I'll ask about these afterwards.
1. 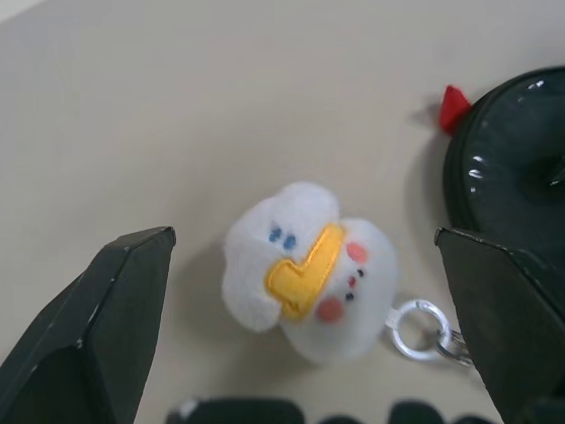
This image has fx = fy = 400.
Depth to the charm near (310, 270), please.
132 millimetres
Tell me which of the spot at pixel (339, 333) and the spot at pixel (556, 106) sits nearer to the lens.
the spot at pixel (339, 333)
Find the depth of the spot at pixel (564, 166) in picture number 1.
177 millimetres
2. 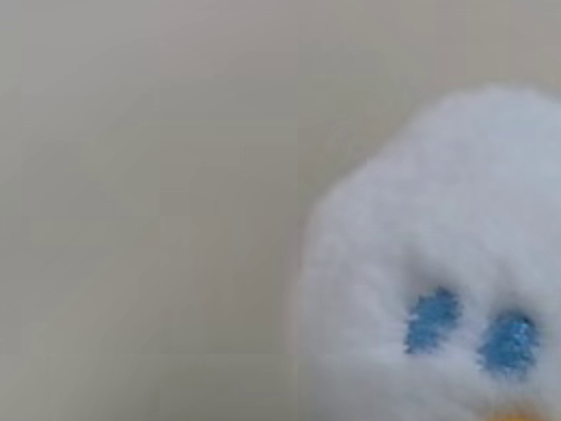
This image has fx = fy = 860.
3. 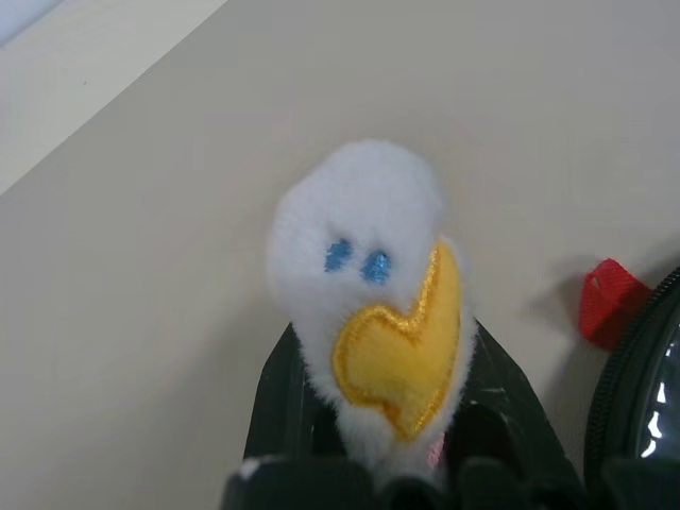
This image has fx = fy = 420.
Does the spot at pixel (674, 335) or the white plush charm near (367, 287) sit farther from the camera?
the spot at pixel (674, 335)
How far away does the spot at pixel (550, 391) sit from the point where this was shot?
127 millimetres
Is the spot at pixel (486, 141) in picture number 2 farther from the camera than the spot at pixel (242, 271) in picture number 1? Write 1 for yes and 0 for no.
0
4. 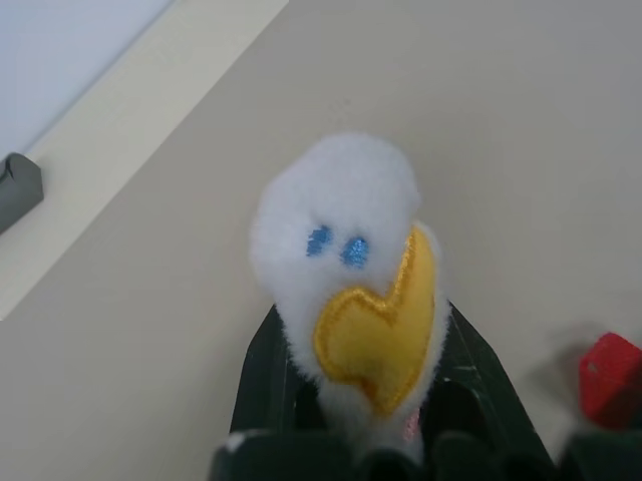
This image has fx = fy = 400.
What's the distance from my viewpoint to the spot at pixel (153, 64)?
422 millimetres
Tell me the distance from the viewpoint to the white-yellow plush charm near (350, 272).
67 millimetres
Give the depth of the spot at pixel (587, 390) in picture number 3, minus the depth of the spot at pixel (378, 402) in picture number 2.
62 millimetres
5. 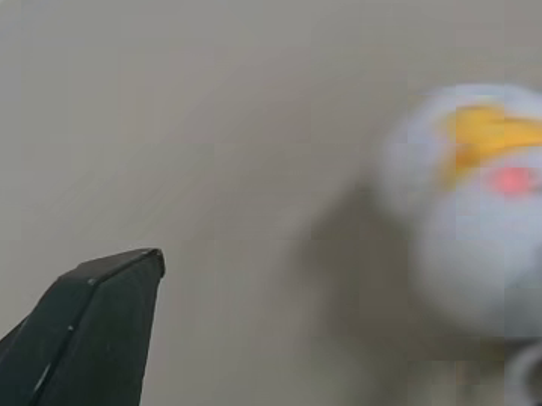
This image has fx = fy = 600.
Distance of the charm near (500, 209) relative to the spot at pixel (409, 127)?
32 millimetres
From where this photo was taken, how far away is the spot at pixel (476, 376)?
141 millimetres
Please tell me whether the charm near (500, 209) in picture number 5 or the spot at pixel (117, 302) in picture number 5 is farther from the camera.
the charm near (500, 209) in picture number 5
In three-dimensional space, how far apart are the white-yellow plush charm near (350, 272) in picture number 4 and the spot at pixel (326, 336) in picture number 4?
12 millimetres
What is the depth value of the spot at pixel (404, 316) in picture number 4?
62 millimetres
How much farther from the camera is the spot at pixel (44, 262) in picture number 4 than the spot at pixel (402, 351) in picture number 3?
253 millimetres
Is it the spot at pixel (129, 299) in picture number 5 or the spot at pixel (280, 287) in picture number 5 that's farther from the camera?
the spot at pixel (280, 287) in picture number 5
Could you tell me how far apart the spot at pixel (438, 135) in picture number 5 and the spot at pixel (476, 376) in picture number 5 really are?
60 millimetres
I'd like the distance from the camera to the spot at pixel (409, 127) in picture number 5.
138 millimetres
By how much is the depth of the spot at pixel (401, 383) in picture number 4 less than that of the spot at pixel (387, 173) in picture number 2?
22 millimetres
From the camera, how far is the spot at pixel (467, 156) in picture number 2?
76 millimetres
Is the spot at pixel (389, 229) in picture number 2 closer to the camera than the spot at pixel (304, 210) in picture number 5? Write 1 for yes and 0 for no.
1
